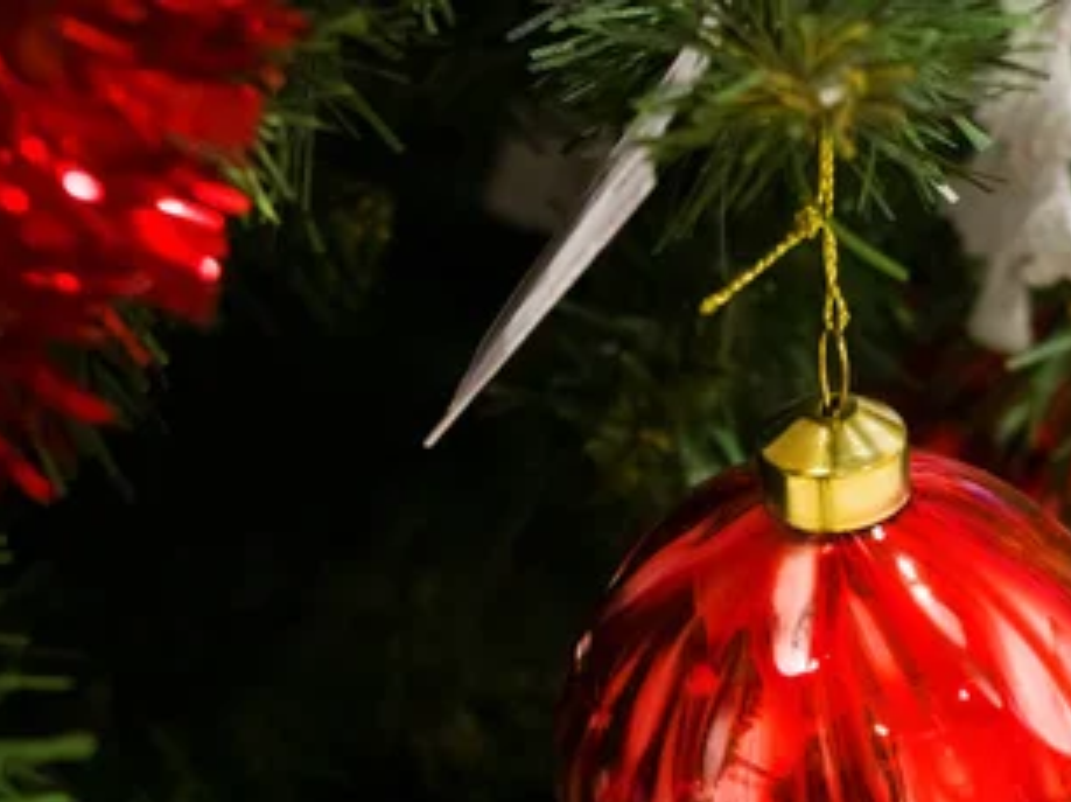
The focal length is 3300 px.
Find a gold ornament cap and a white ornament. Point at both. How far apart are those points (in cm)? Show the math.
Gold ornament cap: pixel (838, 467), depth ≈ 43.3 cm
White ornament: pixel (575, 239), depth ≈ 43.3 cm
Gap across the image ≈ 4.6 cm
Depth gap = 43.3 - 43.3 = 0.0 cm
Total distance = √(gap across the image² + depth gap²) = √(4.6² + 0.0²) = 4.6 cm
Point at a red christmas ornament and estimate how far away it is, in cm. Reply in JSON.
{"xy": [855, 740], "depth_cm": 42.9}
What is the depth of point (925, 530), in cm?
44.1
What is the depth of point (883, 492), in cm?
43.8
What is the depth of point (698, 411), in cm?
49.4
